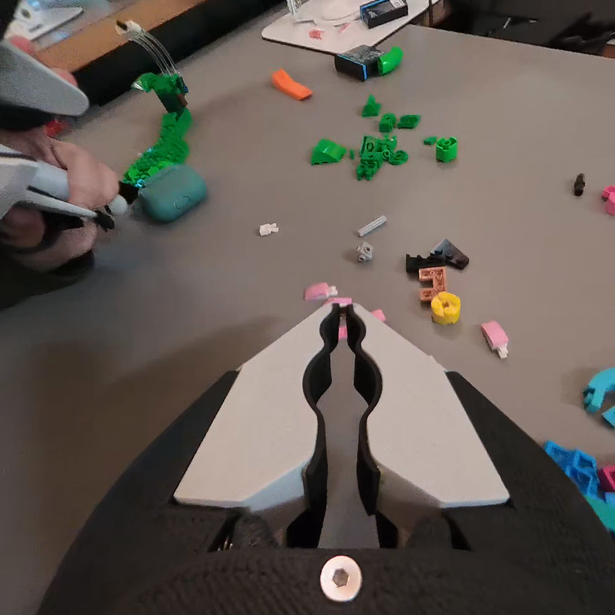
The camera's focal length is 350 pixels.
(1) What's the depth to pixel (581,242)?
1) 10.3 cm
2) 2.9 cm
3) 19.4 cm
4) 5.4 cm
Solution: 3
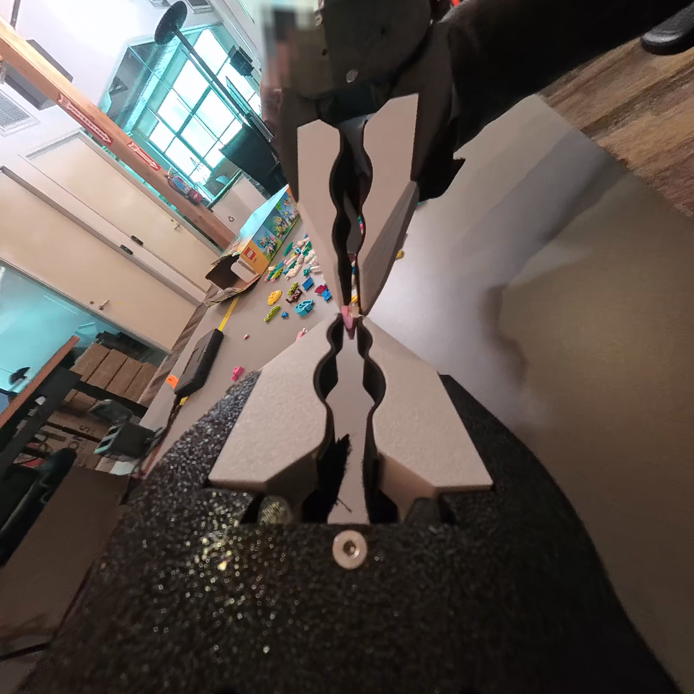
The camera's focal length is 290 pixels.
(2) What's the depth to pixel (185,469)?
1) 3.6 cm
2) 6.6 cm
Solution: 2
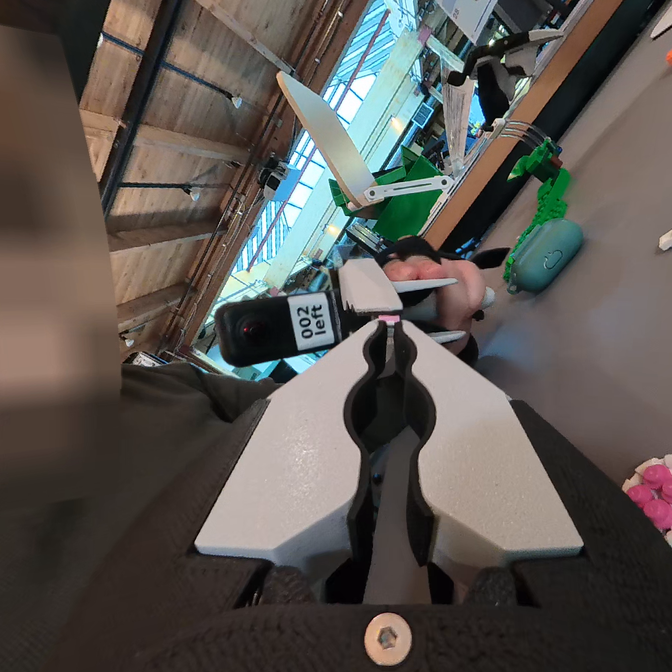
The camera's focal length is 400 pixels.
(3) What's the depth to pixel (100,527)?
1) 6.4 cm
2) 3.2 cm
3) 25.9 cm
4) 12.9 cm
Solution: 3
